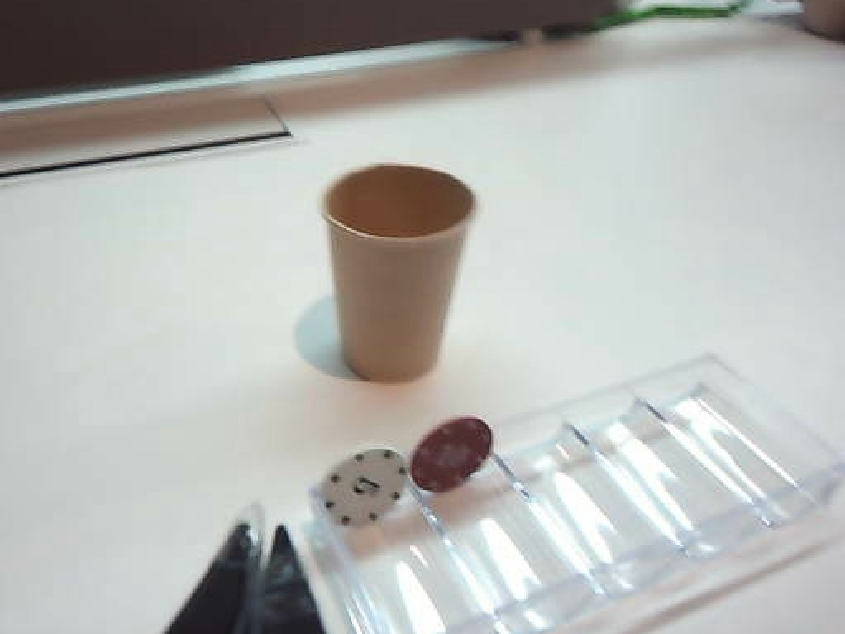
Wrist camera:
Input: The gripper tips — how far from the dark red chip at (455, 447) in cm?
Output: 22.3
Input: What is the distance that the fingertips are from the tan paper cup at (396, 219) in cm?
Output: 29.7
